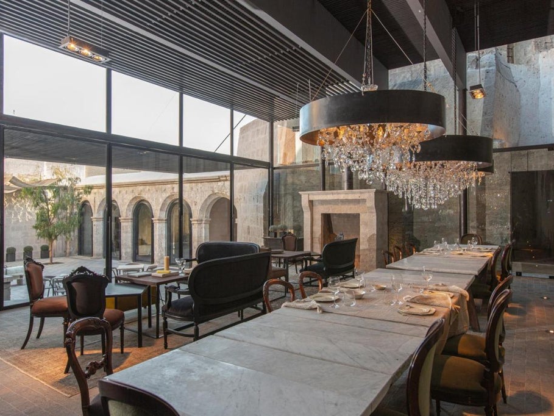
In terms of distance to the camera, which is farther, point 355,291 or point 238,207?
point 238,207

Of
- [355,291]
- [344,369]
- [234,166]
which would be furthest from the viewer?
[234,166]

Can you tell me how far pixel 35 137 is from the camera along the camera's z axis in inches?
239

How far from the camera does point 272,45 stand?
6.07 meters

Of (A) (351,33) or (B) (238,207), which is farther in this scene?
(B) (238,207)

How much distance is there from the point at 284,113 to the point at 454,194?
15.9 ft

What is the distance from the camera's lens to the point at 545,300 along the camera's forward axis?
6256 mm

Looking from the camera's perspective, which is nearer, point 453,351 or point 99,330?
point 453,351

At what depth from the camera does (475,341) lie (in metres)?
2.79

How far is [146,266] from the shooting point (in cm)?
550

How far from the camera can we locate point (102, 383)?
1196 millimetres

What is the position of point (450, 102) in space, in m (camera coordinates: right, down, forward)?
(4.49, -2.75, 9.74)

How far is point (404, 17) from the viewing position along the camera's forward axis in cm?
588

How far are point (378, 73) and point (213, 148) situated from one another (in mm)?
4281

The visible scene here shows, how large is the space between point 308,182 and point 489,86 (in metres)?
5.29

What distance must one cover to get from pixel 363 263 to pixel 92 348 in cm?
695

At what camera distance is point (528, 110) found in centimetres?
961

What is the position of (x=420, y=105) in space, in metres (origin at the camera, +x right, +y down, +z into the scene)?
(1.03, -0.74, 2.69)

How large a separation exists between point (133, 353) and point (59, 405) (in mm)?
1046

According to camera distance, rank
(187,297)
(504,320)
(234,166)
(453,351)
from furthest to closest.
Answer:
(234,166) → (504,320) → (187,297) → (453,351)

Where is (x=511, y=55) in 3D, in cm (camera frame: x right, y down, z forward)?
(657, -427, 1054)

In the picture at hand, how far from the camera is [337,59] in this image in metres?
6.56

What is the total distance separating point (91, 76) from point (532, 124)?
1022cm
